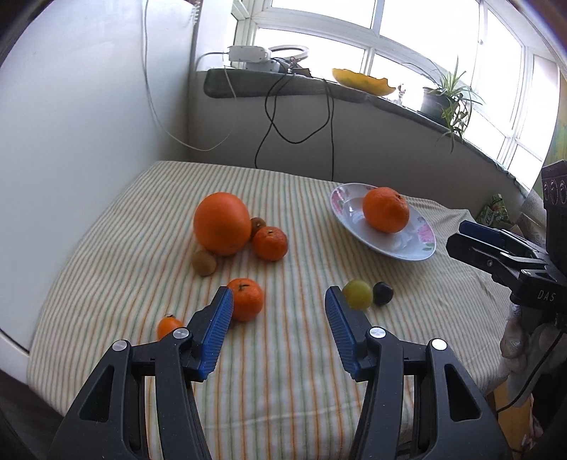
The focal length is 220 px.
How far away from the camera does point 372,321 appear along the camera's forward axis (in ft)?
0.64

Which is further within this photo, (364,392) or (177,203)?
(177,203)

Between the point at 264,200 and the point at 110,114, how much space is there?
287mm

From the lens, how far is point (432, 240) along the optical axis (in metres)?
0.27

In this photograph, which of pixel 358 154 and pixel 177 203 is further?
pixel 358 154

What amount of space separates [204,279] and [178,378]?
0.16m

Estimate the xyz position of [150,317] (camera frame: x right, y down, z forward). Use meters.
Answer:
(-0.117, 0.074, 0.164)

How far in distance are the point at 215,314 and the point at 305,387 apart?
0.11 meters

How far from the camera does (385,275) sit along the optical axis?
0.814 ft

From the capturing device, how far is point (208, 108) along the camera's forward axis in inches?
19.04

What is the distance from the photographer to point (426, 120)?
473 millimetres

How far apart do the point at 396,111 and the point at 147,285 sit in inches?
26.35

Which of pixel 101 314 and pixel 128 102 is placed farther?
pixel 128 102

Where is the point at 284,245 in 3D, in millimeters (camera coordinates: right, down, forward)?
(5, 11, 234)

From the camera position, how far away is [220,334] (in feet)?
0.30

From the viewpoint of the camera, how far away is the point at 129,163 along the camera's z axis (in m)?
0.30

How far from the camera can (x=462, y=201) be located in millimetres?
644
